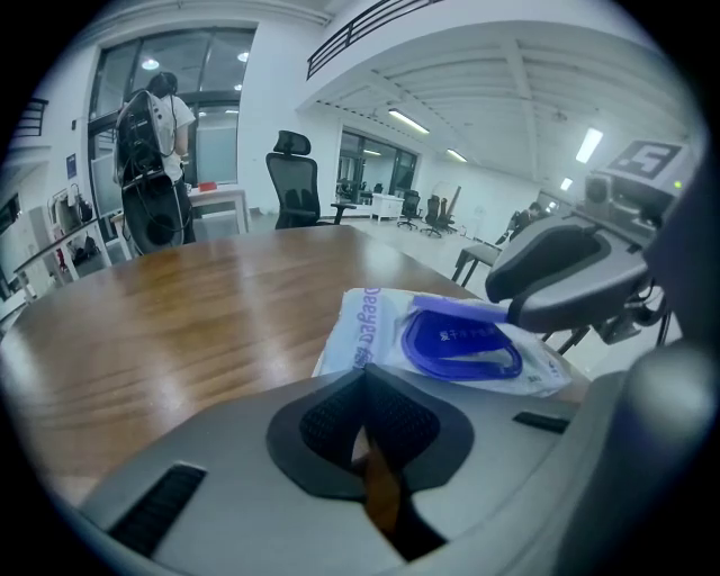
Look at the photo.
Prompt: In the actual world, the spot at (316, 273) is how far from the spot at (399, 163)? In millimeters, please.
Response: Close to 6151 millimeters.

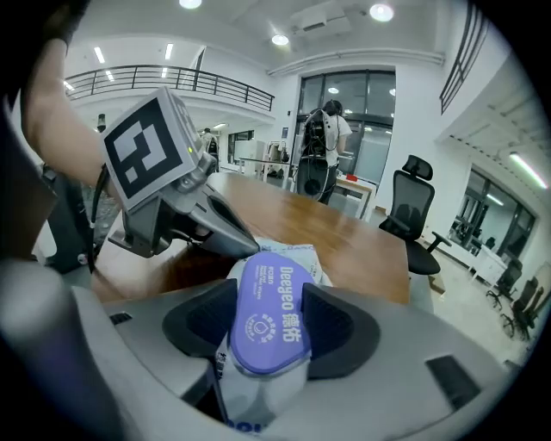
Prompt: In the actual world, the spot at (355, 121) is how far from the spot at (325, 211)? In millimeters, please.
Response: Close to 4536 millimeters.

